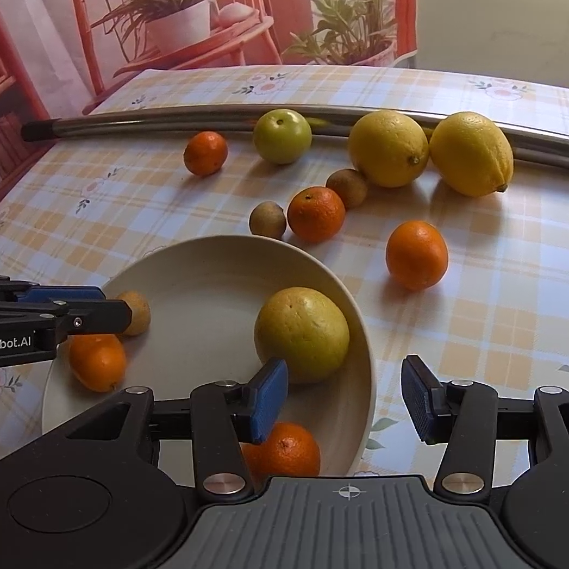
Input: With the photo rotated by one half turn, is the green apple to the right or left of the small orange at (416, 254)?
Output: right
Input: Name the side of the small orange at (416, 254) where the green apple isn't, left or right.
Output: right
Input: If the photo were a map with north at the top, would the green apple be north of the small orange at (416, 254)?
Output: yes
